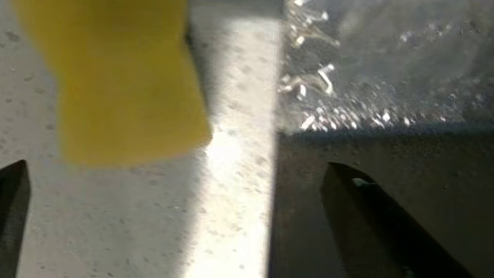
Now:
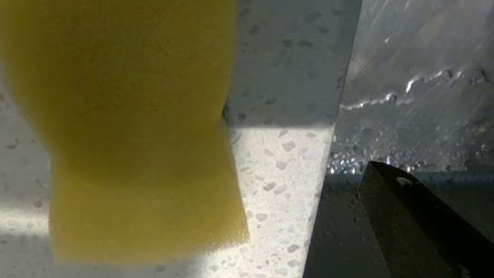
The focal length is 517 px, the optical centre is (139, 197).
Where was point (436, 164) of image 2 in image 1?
[433, 116]
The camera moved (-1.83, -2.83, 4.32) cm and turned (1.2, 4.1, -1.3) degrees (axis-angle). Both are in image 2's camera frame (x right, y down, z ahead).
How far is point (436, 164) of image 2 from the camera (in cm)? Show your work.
Same point in image 1: (433, 116)
Lens distortion: small
Without the rotation = (433, 116) rotated by (-1.2, -4.1, 1.3) degrees = (387, 136)
Parallax in x = 387 - 436 = -49 px
Pixels from centre = 387 - 139 = 248 px
Depth = (focal length * move right - pixels from centre * move ahead) / parallax = (517 * (-1.83) - 248 * 4.32) / (-49) = (-946.11 - 1071.36) / (-49) = -2017.47 / (-49) = 41.2 cm
